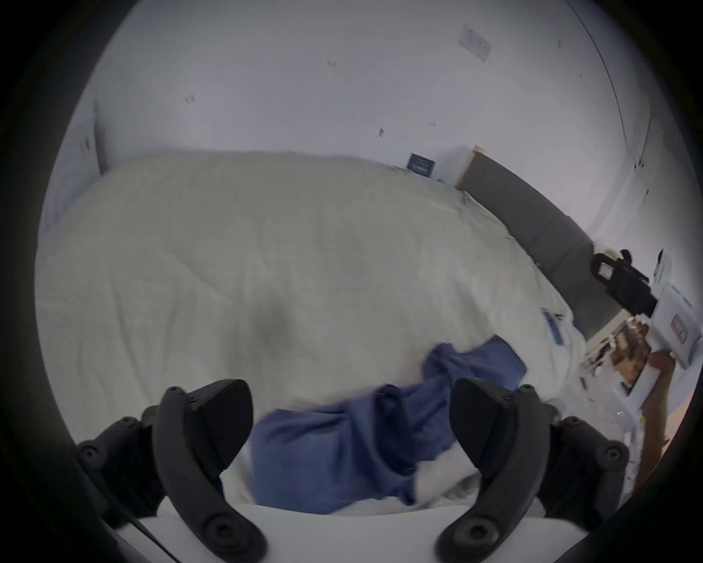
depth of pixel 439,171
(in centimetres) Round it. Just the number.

112

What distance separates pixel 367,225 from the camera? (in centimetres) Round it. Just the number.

51

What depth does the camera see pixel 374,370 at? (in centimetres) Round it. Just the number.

28

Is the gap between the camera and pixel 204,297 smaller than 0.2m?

Nope.

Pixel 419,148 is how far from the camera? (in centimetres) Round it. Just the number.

98

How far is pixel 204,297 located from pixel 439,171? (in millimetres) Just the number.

1361

